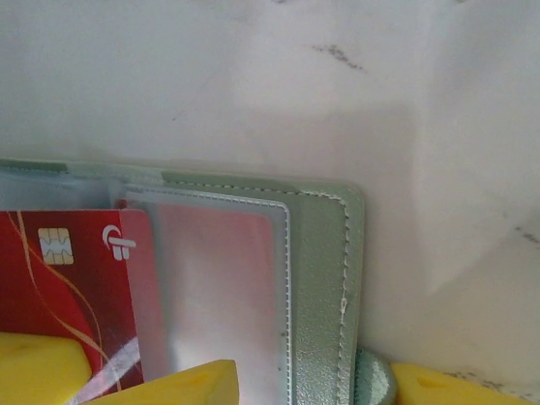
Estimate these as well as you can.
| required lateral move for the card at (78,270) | left |
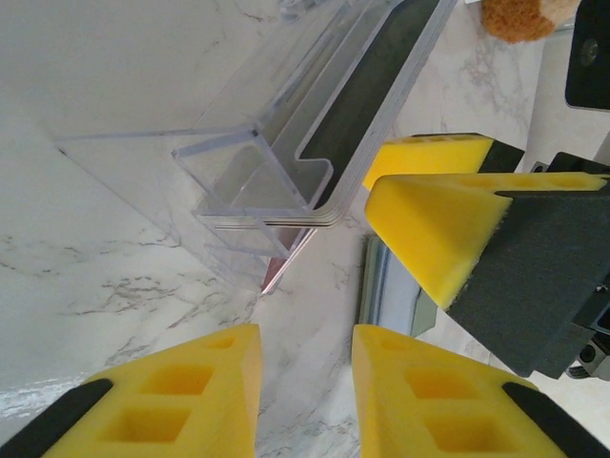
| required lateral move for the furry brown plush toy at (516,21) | right |
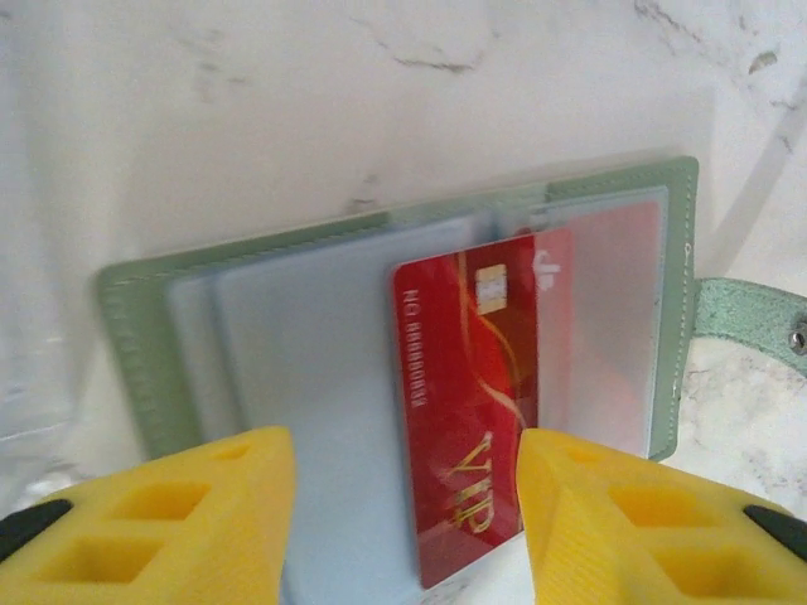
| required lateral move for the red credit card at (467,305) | right |
